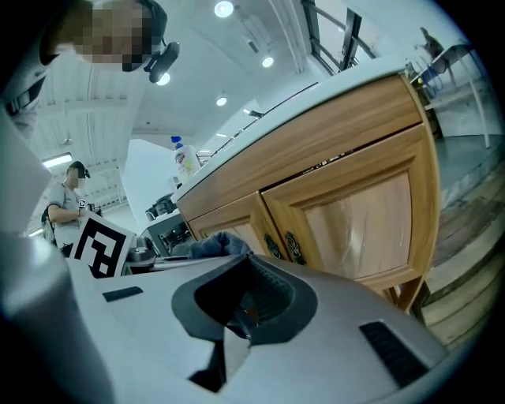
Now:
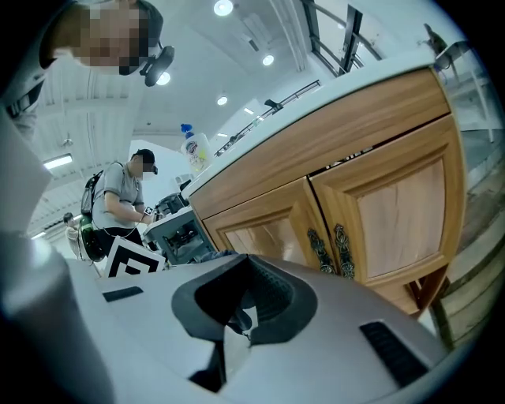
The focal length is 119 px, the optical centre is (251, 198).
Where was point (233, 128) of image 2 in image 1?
[232, 128]
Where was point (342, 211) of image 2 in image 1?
[291, 221]
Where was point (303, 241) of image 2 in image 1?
[262, 244]
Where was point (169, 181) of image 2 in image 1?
[167, 180]
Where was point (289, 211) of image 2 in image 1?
[248, 218]
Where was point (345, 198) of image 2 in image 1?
[291, 210]
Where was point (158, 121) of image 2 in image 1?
[157, 120]
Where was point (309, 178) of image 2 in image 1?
[261, 193]
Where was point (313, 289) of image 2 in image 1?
on the gripper
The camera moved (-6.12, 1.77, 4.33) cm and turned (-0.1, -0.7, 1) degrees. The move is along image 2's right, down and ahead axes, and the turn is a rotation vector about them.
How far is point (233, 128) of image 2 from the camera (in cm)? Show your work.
Match in image 1: (232, 128)
Lens distortion: too large to triangulate
Depth ≈ 569.1 cm
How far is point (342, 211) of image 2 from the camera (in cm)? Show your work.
Match in image 1: (291, 221)
Lens distortion: too large to triangulate
Depth ≈ 14.4 cm
